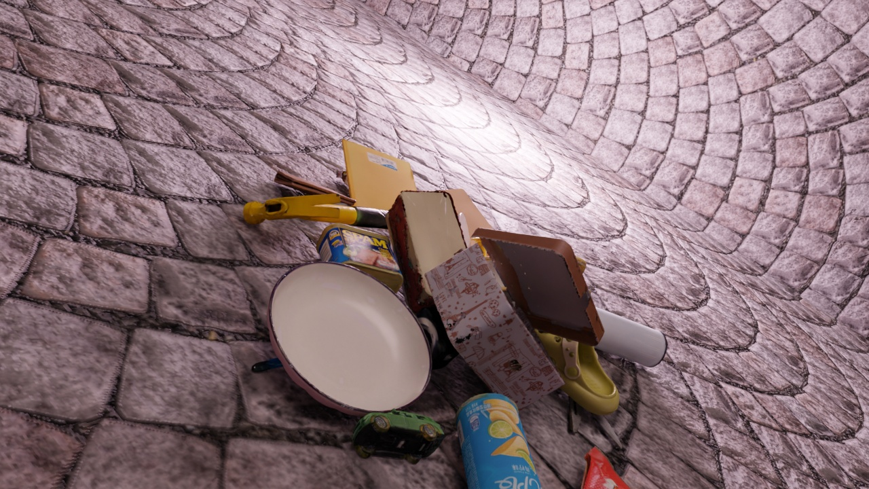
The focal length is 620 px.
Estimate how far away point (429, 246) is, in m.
0.813
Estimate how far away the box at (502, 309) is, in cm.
74.5
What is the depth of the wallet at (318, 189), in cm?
93.8
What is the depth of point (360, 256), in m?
0.793
